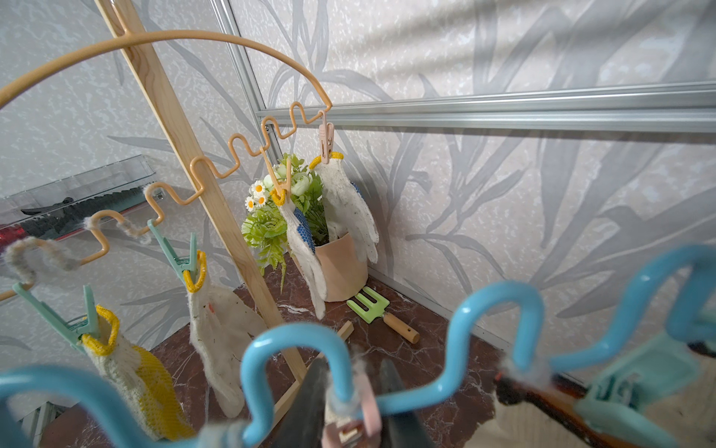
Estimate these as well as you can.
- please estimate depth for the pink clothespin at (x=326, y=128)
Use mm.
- approximately 387 millimeters
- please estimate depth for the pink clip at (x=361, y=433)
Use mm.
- approximately 72 millimeters
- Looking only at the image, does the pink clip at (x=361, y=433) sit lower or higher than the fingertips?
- lower
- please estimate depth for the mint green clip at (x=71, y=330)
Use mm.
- approximately 217 millimeters
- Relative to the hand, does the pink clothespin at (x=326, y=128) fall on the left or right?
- left
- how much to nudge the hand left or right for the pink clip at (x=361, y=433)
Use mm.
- right 3 millimeters
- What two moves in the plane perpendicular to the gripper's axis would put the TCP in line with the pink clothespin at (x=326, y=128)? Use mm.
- left 39 millimeters and up 40 millimeters
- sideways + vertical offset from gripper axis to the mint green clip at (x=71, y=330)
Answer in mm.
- left 242 millimeters and down 85 millimeters
